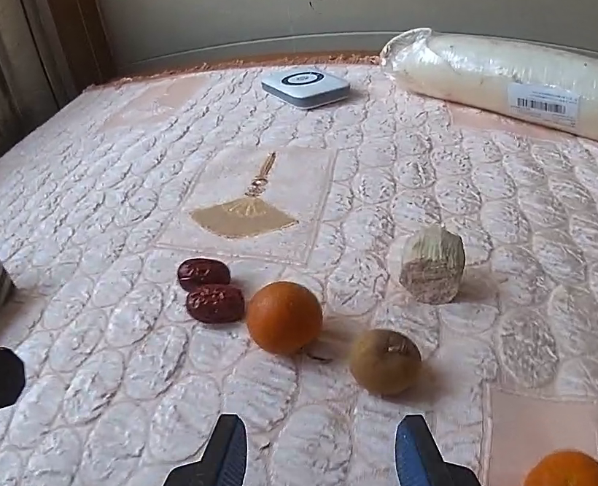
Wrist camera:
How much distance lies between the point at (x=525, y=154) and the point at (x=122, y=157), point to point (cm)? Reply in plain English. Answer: Taking depth into account, the point at (x=525, y=154) and the point at (x=122, y=157) are 35.0 cm apart.
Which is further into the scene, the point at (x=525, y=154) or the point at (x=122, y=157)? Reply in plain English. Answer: Between the point at (x=525, y=154) and the point at (x=122, y=157), the greater distance from the camera belongs to the point at (x=122, y=157).
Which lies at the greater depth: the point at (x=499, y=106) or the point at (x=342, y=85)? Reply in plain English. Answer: As for the point at (x=499, y=106) and the point at (x=342, y=85), the farther away is the point at (x=342, y=85).
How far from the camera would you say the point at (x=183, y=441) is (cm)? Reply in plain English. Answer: The distance from the camera to the point at (x=183, y=441) is 16.7 cm.
